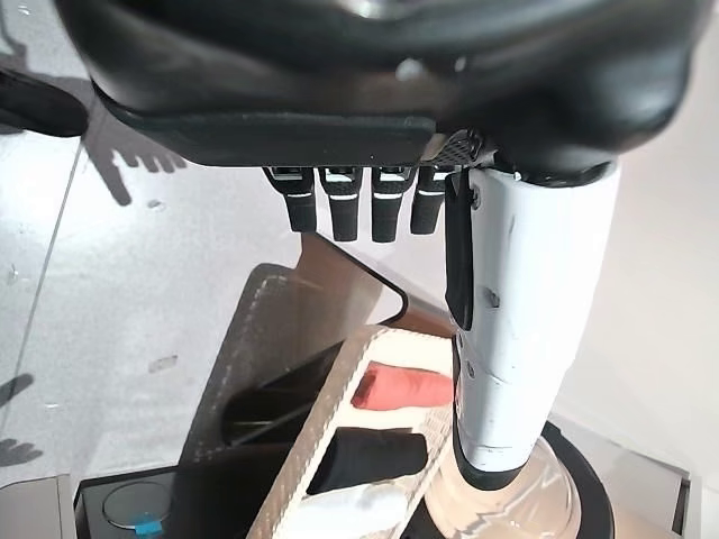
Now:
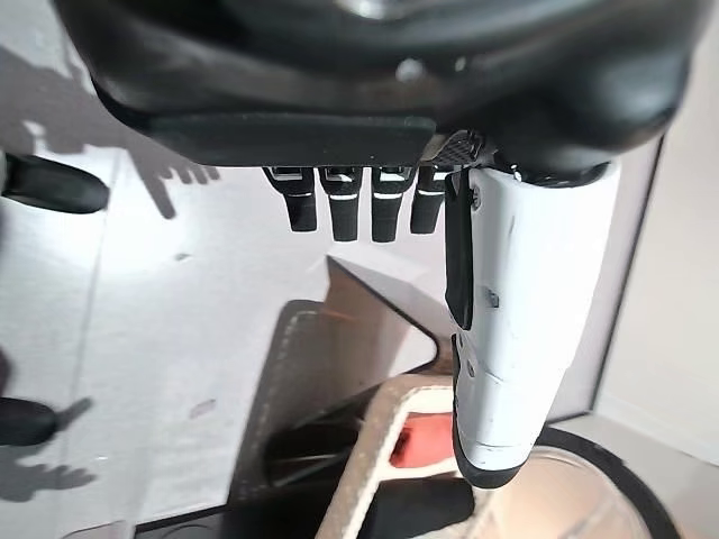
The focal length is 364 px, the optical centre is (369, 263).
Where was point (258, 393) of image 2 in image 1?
[221, 353]
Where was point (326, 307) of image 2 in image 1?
[297, 274]
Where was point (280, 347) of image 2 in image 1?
[247, 310]
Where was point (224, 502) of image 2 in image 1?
[178, 462]
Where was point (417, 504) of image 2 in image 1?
[375, 451]
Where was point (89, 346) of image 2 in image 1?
[48, 286]
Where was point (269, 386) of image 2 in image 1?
[232, 348]
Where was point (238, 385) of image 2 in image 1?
[201, 343]
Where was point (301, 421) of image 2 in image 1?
[262, 386]
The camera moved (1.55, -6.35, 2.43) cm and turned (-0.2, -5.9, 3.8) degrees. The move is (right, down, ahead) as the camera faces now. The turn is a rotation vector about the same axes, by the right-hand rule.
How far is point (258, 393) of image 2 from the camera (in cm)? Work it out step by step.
Same point in image 1: (221, 353)
Lens distortion: small
With the camera's turn undone = (221, 353) rotated by (0.2, 5.9, -3.8) degrees = (269, 357)
Parallax in y = 357 - 393 = -36 px
Pixels from centre = 357 - 263 = 94 px
Depth = (focal length × move down - pixels from centre × move ahead) / parallax = (364 × (-6.35) - 94 × 2.43) / (-36) = (-2311.4 - 228.42) / (-36) = -2539.82 / (-36) = 70.6 cm
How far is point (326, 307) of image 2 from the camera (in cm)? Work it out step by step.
Same point in image 1: (297, 274)
Lens distortion: small
With the camera's turn undone = (297, 274) rotated by (0.2, 5.9, -3.8) degrees = (336, 276)
Parallax in y = 276 - 307 = -31 px
Pixels from centre = 276 - 263 = 13 px
Depth = (focal length × move down - pixels from centre × move ahead) / parallax = (364 × (-6.35) - 13 × 2.43) / (-31) = (-2311.4 - 31.59) / (-31) = -2342.99 / (-31) = 75.6 cm
